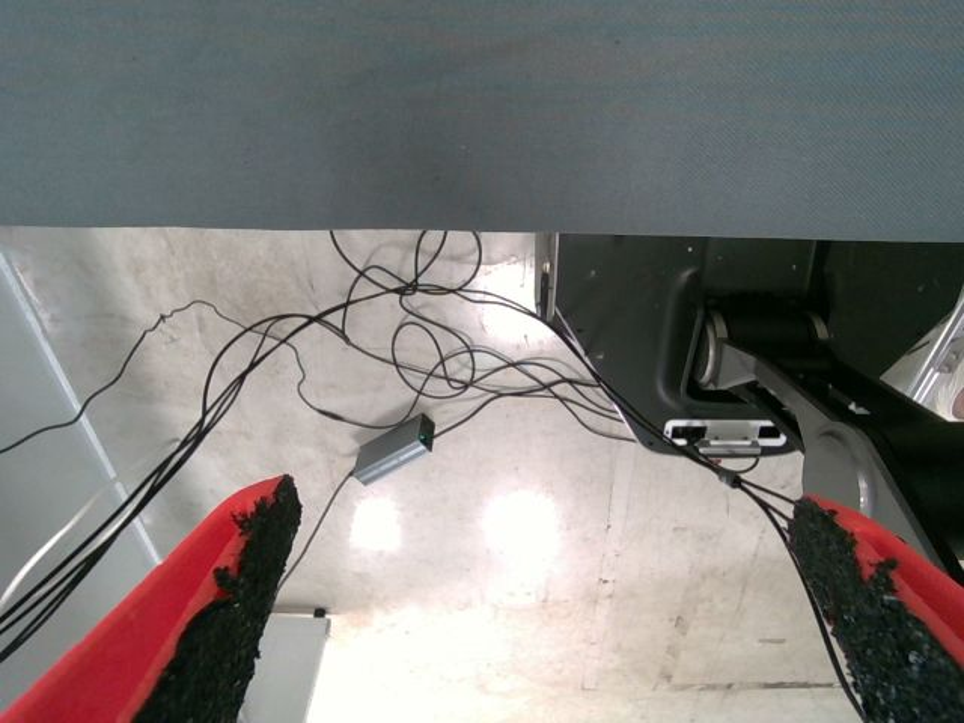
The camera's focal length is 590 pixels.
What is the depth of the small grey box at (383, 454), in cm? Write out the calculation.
Real size ≈ 21.8 cm
Edge pixels: (354, 470), (434, 427)
Size in the image = sqrt((434 - 354)^2 + (470 - 427)^2) = 91 px
Depth = focal length * real size / size in the image = 590 * 21.8 / 91 = 141.3 cm
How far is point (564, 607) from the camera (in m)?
1.901
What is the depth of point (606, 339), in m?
0.927
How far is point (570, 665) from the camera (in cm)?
211.2
